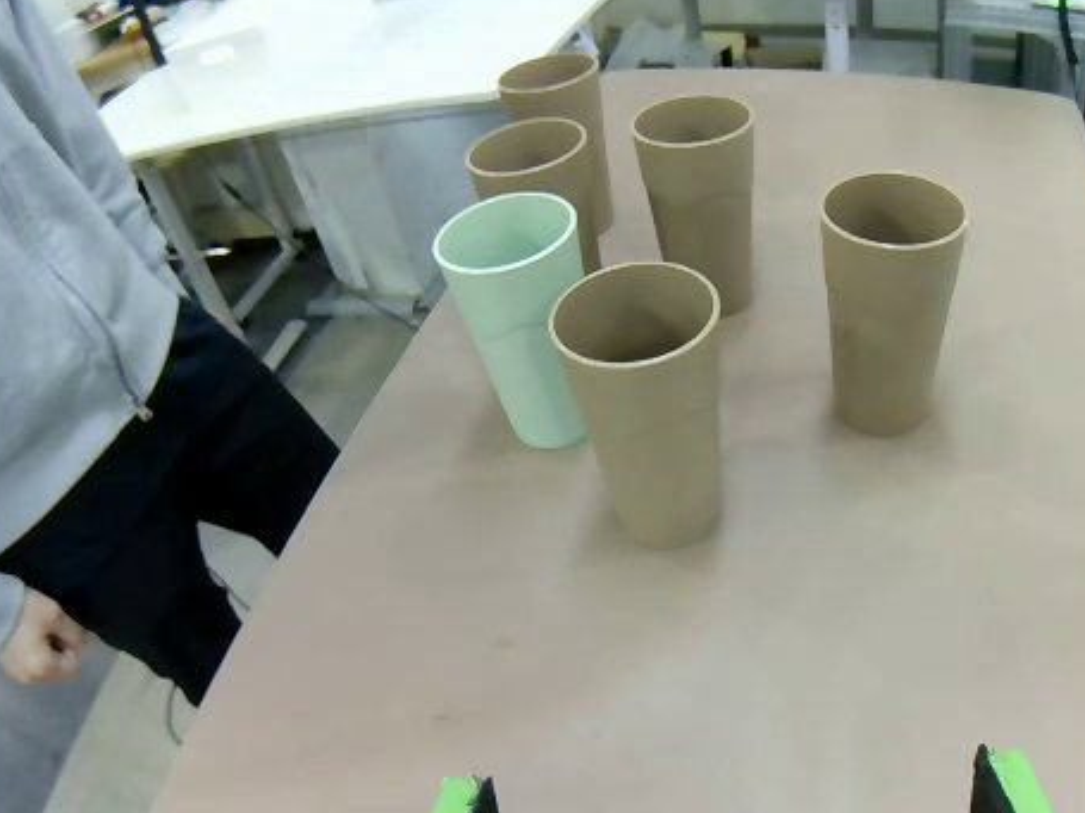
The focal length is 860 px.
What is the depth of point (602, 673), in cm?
48.6
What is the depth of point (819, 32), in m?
3.41
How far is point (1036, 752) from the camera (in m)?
0.42
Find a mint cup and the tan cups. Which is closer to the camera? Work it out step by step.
Mint cup: pixel (516, 318), depth ~ 50.0 cm
Tan cups: pixel (642, 399), depth ~ 42.3 cm
Depths: 42.3 < 50.0
Closer to the camera: tan cups
